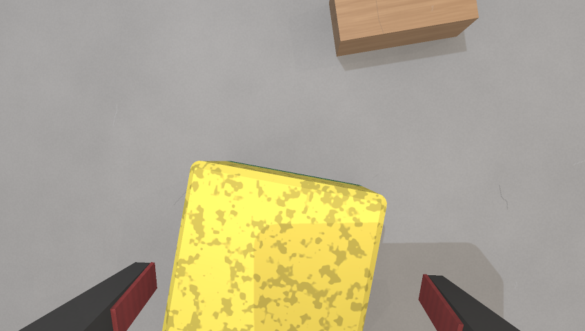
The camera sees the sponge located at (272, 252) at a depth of 75 millimeters.
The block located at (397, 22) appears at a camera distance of 91 millimeters.
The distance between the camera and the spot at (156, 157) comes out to 111 millimeters.
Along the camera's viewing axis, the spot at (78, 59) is 112 millimeters out.
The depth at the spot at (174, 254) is 111 millimeters.
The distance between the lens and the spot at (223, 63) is 109 millimeters.
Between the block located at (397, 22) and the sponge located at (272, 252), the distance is 83 millimeters.
